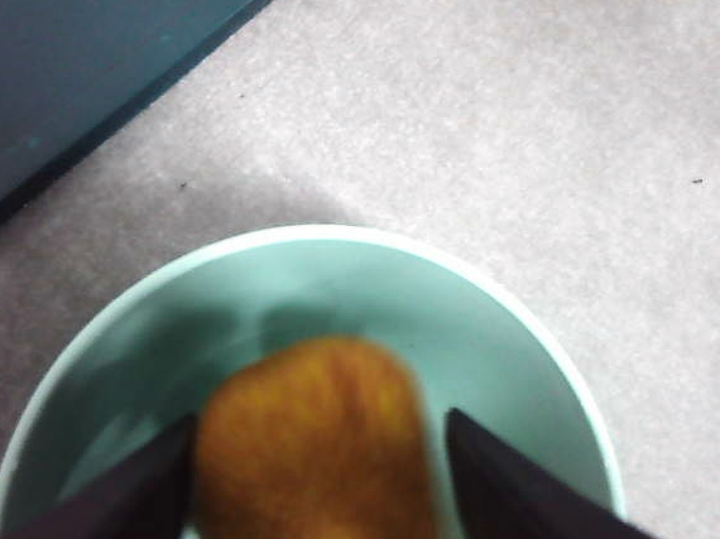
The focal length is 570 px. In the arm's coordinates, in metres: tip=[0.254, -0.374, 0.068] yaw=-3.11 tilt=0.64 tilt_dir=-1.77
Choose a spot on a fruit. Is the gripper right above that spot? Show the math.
Fruit: at (316, 492)
Where the gripper would land: (329, 427)
Gap right in the picture ≈ -0.006 m
Gap up in the picture ≈ -0.012 m
Picture right, in the arm's axes = (cos(yaw), sin(yaw)) = (cos(-3.11), sin(-3.11)) = (-1.000, -0.032)
Picture up, in the arm's axes = (-sin(yaw), cos(yaw)) = (0.032, -1.000)
Move = gap right * picture right + gap up * picture up = -0.006 * (-1.000, -0.032) + (-0.012) * (0.032, -1.000) = (0.006, 0.012) m
New position = tip + move = (0.254, -0.374) + (0.006, 0.012) = (0.260, -0.362) m
Length of the move = sqrt(0.006^2 + 0.012^2) = 0.013 m
Lined up (within 0.02 m)? 0.013 < 0.02, so yes
